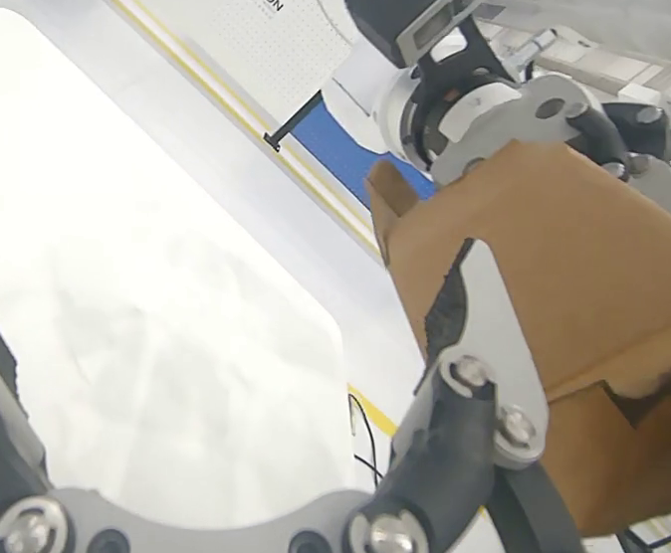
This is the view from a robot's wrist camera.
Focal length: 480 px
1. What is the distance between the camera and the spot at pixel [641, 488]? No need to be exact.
about 0.17 meters
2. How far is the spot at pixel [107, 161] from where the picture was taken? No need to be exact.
about 0.45 meters
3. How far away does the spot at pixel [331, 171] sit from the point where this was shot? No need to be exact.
about 3.37 meters
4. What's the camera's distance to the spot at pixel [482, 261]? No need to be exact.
about 0.12 meters
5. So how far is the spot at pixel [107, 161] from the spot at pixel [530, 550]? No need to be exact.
about 0.47 meters
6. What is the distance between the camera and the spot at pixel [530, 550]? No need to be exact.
about 0.08 meters
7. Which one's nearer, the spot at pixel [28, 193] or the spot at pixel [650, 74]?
the spot at pixel [28, 193]
